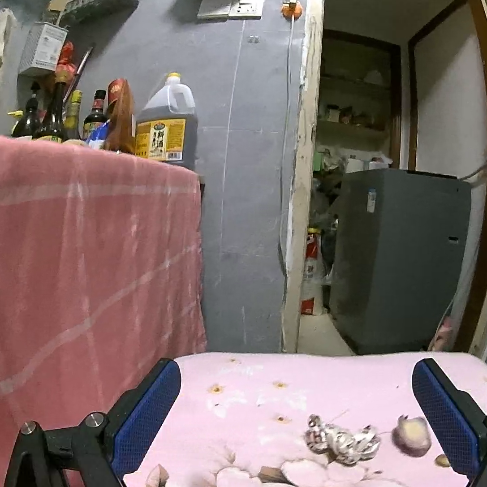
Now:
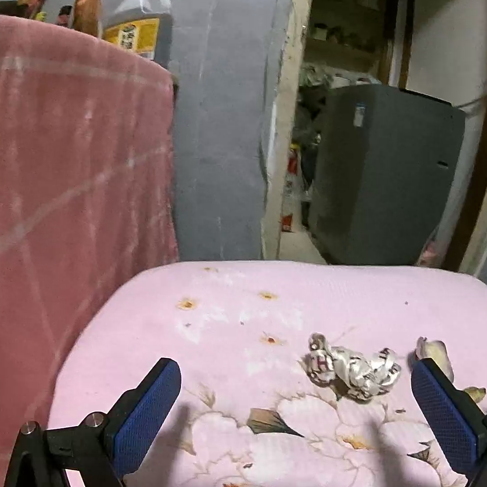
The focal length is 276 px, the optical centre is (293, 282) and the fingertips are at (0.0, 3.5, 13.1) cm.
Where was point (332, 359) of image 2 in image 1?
[325, 433]
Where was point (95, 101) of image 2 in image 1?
[138, 215]
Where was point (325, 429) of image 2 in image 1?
[315, 483]
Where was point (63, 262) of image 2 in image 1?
[115, 346]
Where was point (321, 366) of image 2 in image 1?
[317, 438]
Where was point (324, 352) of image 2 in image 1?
[319, 428]
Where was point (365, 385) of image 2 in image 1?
[348, 453]
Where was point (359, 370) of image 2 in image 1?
[344, 441]
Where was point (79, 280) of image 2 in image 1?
[125, 360]
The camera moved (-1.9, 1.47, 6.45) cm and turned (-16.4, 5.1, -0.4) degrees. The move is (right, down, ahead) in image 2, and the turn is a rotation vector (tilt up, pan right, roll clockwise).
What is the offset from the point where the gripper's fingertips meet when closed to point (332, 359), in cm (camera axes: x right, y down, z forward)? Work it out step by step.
Same point in image 1: (325, 433)
Lens distortion: too large to triangulate
Depth: about 17.1 cm
Right of the camera: about 2.5 cm
Down from the camera: about 4.9 cm
From the fingertips = (right, down, depth) - fingertips = (2.5, 4.9, 17.1) - (0.0, 3.5, 13.1) = (2.5, 1.4, 4.0) cm
Between the fingers? no
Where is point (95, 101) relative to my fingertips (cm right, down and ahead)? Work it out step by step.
Same point in image 1: (138, 215)
Lens distortion: too large to triangulate
Depth: about 15.6 cm
Right of the camera: about -17.8 cm
Down from the camera: about -16.3 cm
From the fingertips = (right, down, depth) - fingertips = (-17.8, -16.3, 15.6) - (0.0, 3.5, 13.1) = (-17.8, -19.8, 2.5) cm
Between the fingers? no
